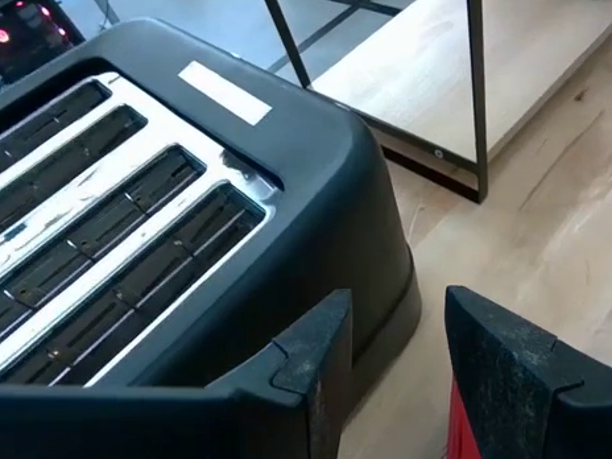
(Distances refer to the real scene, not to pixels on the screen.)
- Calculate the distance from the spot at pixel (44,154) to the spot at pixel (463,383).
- About 26 centimeters.
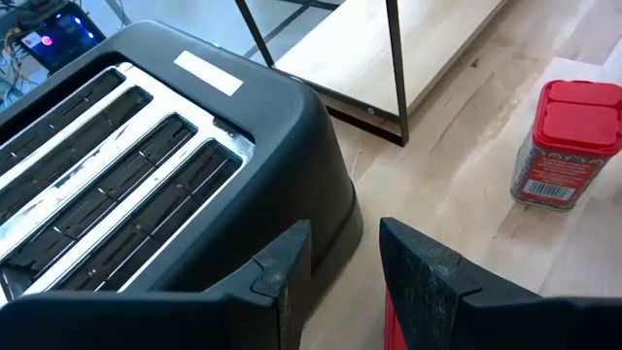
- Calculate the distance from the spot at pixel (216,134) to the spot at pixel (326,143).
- About 7 centimeters.
